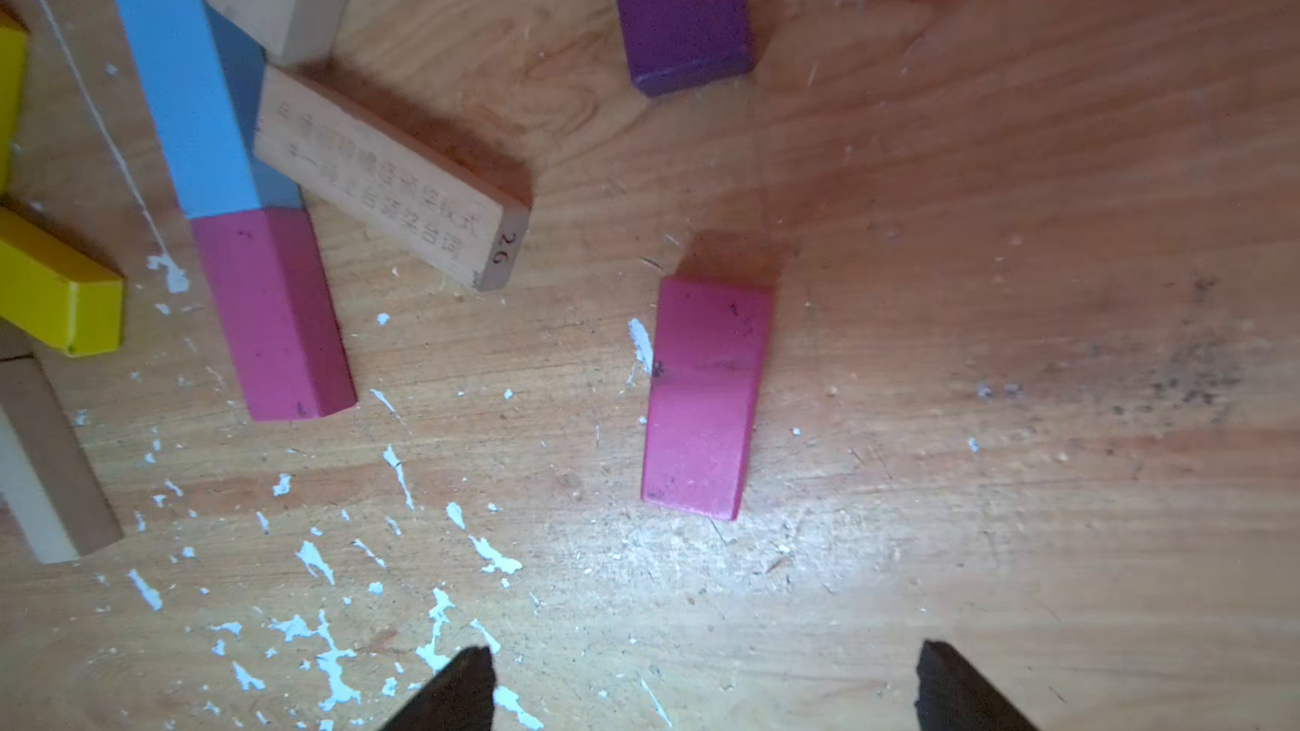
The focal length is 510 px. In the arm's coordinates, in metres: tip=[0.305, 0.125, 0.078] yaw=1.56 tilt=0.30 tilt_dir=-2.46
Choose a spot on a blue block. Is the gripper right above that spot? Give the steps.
Blue block: at (198, 62)
Where the gripper would land: (751, 506)
Error right in the image ≈ -0.154 m
Error up in the image ≈ 0.118 m
Image right, in the arm's axes = (cos(yaw), sin(yaw)) = (cos(1.56), sin(1.56)) = (0.011, 1.000)
Image up, in the arm's axes = (-sin(yaw), cos(yaw)) = (-1.000, 0.011)
Move = error right * image right + error up * image up = -0.154 * (0.011, 1.000) + 0.118 * (-1.000, 0.011) = (-0.120, -0.153) m
New position = tip + move = (0.305, 0.125) + (-0.120, -0.153) = (0.185, -0.028) m
Length of the move = sqrt((-0.120)^2 + (-0.153)^2) = 0.194 m
Lined up (within 0.02 m)? 0.194 >= 0.02, so no
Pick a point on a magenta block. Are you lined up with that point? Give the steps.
Magenta block: at (258, 247)
Where the gripper would land: (751, 506)
Error right in the image ≈ -0.147 m
Error up in the image ≈ 0.072 m
Image right, in the arm's axes = (cos(yaw), sin(yaw)) = (cos(1.56), sin(1.56)) = (0.011, 1.000)
Image up, in the arm's axes = (-sin(yaw), cos(yaw)) = (-1.000, 0.011)
Move = error right * image right + error up * image up = -0.147 * (0.011, 1.000) + 0.072 * (-1.000, 0.011) = (-0.074, -0.146) m
New position = tip + move = (0.305, 0.125) + (-0.074, -0.146) = (0.231, -0.021) m
Length of the move = sqrt((-0.074)^2 + (-0.146)^2) = 0.164 m
Lined up (within 0.02 m)? 0.164 >= 0.02, so no
